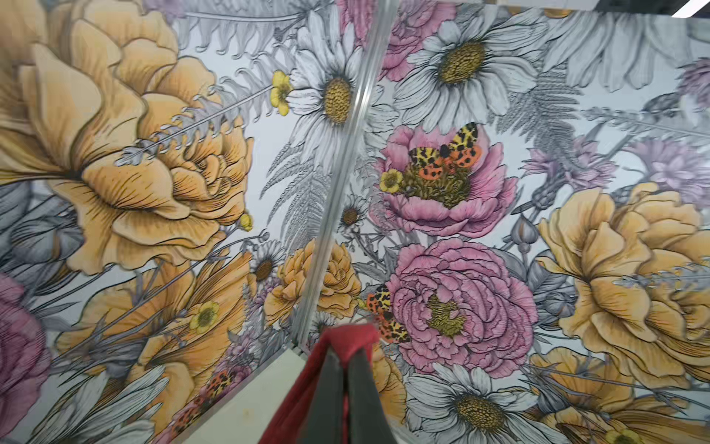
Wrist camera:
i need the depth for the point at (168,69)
29.6 cm
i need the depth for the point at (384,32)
61.8 cm
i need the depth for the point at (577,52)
46.5 cm
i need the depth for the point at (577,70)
46.8 cm
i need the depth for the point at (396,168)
64.6 cm
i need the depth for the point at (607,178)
46.4 cm
